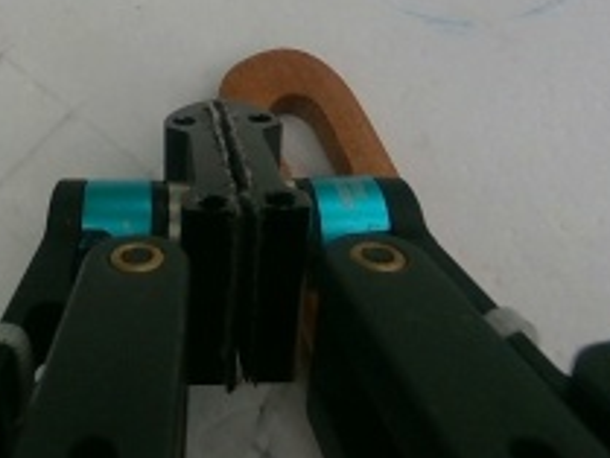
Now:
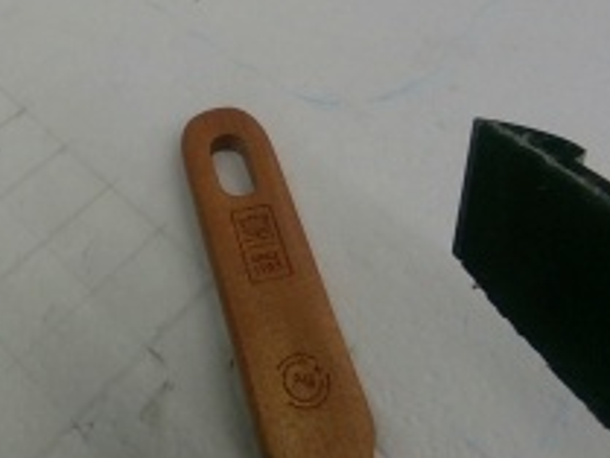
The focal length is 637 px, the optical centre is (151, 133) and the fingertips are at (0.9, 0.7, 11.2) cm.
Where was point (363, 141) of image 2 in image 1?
[516, 79]
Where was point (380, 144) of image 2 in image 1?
[543, 83]
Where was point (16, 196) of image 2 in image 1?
[0, 201]
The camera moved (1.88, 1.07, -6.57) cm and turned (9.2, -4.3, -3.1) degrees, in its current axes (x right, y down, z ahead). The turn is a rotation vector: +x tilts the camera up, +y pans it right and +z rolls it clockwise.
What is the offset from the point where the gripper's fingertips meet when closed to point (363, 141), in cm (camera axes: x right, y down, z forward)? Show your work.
In image 1: (516, 79)
Lens distortion: small
With the camera's turn undone = (516, 79) rotated by (-9.2, 4.3, 3.1) degrees = (583, 204)
Disparity in x = 583 − 363 = 220 px
Pixels from centre = 583 − 151 = 432 px
Depth = (focal length × move right − pixels from centre × move ahead) / disparity = (637 × 1.88 − 432 × (-6.57)) / 220 = (1197.56 − (-2838.24)) / 220 = 4035.8 / 220 = 18.3 cm
Right of the camera = (x − centre x) × depth / focal length = (363 − 151) × 18.3 / 637 = 6.1 cm
Down from the camera = (y − centre y) × depth / focal length = (141 − 133) × 18.3 / 637 = 0.2 cm
Offset = (right, down, depth) − fingertips = (6.1, 0.2, 18.3) − (0.9, 0.7, 11.2) = (5.2, -0.5, 7.1) cm
Would the fingertips close on that exact spot? no
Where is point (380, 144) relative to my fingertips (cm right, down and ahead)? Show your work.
In image 1: (543, 83)
Lens distortion: small
With the camera's turn undone = (543, 83) rotated by (-9.2, 4.3, 3.1) degrees = (613, 209)
Disparity in x = 613 − 380 = 233 px
Pixels from centre = 613 − 151 = 462 px
Depth = (focal length × move right − pixels from centre × move ahead) / disparity = (637 × 1.88 − 462 × (-6.57)) / 233 = (1197.56 − (-3035.34)) / 233 = 4232.9 / 233 = 18.2 cm
Right of the camera = (x − centre x) × depth / focal length = (380 − 151) × 18.2 / 637 = 6.5 cm
Down from the camera = (y − centre y) × depth / focal length = (144 − 133) × 18.2 / 637 = 0.3 cm
Offset = (right, down, depth) − fingertips = (6.5, 0.3, 18.2) − (0.9, 0.7, 11.2) = (5.6, -0.4, 7.0) cm
Would the fingertips close on that exact spot? no
